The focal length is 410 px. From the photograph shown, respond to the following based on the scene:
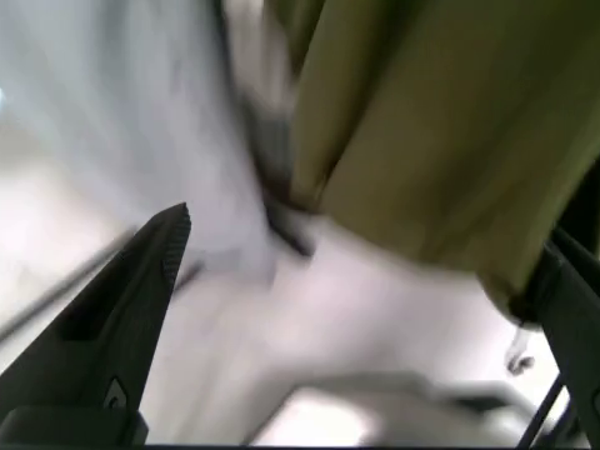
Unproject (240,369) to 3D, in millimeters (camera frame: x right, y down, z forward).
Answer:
(-104, 255, 717)

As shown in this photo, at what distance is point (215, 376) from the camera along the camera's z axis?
708 mm

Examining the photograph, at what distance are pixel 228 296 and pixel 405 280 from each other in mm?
359

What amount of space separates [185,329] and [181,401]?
4.78 inches

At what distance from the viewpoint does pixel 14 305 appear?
73.5cm

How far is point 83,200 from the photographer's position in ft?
2.78

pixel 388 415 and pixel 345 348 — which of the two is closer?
pixel 388 415

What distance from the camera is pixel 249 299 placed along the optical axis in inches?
30.51

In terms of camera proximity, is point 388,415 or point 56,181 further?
point 56,181

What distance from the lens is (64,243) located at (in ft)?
2.61

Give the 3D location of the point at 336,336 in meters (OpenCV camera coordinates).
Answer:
(0.070, 0.211, 0.760)

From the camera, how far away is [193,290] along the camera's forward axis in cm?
77.1

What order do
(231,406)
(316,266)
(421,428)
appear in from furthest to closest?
1. (316,266)
2. (231,406)
3. (421,428)

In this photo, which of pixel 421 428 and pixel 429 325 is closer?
pixel 421 428

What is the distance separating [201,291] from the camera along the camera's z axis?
2.531 feet

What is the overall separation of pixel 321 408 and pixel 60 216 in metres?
0.66

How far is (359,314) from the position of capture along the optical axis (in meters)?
0.78

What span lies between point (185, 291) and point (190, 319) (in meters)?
0.05

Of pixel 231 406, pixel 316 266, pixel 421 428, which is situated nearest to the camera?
pixel 421 428

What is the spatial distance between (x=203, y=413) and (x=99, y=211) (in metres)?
0.45

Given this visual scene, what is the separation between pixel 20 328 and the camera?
0.71 metres

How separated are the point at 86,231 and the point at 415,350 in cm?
67.8

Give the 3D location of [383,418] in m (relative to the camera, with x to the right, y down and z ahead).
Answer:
(0.097, 0.225, 0.467)
